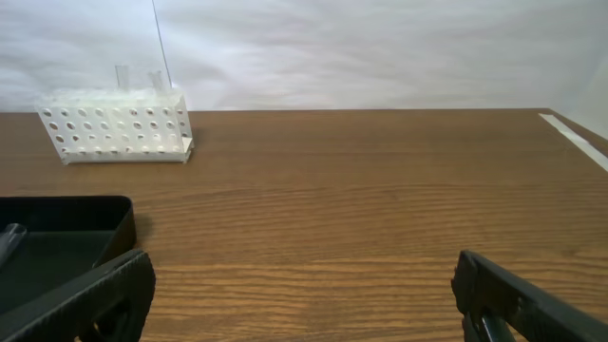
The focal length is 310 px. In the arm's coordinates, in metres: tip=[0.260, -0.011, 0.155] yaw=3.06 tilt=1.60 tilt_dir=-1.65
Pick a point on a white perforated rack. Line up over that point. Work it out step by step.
White perforated rack: pixel (110, 126)
Spot straight below the gripper: below the image
Error right in the image ≈ -0.285 m
Error up in the image ≈ 0.304 m
Image right, in the arm's axes = (cos(yaw), sin(yaw)) = (cos(3.06), sin(3.06)) = (-0.997, 0.082)
Image up, in the arm's axes = (-sin(yaw), cos(yaw)) = (-0.082, -0.997)
Move = error right × image right + error up × image up = -0.285 × (-0.997, 0.082) + 0.304 × (-0.082, -0.997) = (0.259, -0.326) m
New position = tip + move = (0.260, -0.011) + (0.259, -0.326) = (0.519, -0.337) m
Distance to move = √(0.259² + (-0.326)²) = 0.416 m
Already lined up (within 0.02 m)? 0.416 ≥ 0.02, so no
